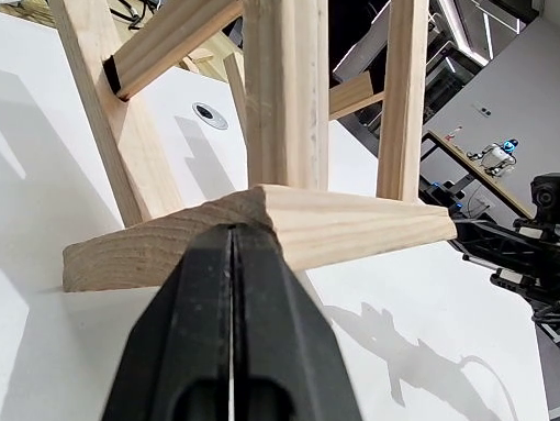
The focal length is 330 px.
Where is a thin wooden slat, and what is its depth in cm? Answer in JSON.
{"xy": [401, 133], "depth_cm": 20.1}
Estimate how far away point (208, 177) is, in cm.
35.1
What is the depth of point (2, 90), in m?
0.26
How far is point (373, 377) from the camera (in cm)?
28.3
